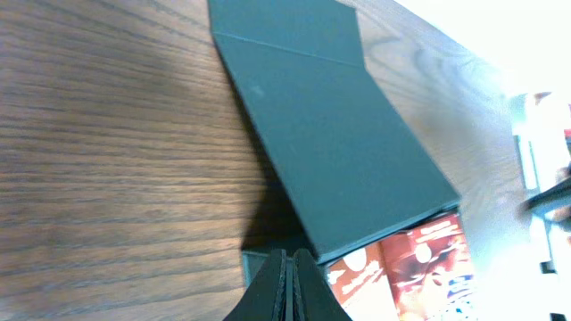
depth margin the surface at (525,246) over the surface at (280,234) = 46.7 centimetres
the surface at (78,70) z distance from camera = 16.2 centimetres
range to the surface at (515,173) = 74.7 centimetres
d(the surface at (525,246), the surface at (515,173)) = 18.3 centimetres
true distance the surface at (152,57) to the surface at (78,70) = 4.4 centimetres
